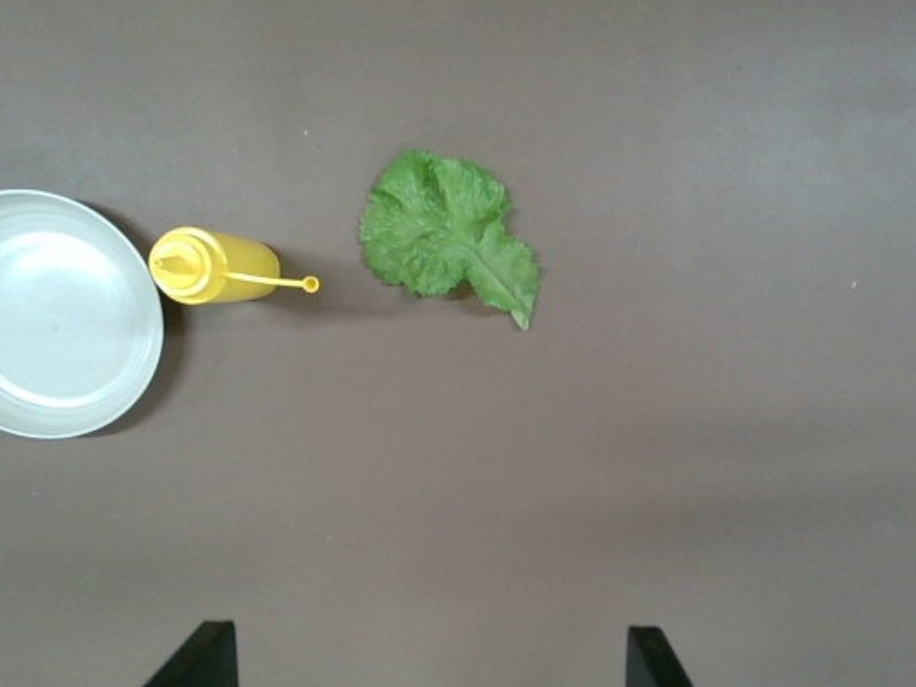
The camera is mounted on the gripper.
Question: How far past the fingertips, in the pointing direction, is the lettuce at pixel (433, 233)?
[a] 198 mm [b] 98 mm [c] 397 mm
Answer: c

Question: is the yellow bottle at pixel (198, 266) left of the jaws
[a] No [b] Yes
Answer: b

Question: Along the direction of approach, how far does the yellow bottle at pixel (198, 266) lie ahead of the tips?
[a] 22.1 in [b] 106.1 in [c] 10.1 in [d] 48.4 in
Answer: c

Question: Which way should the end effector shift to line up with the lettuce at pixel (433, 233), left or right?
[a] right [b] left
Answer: b

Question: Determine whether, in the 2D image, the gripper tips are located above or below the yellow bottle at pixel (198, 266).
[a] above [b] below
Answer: b

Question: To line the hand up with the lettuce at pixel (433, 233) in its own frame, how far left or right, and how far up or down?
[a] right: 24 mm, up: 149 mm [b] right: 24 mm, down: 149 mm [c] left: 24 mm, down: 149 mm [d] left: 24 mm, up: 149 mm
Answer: d

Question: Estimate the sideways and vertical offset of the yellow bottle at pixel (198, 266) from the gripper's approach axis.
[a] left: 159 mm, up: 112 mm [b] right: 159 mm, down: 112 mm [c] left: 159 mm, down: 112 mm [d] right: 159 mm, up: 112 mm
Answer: a

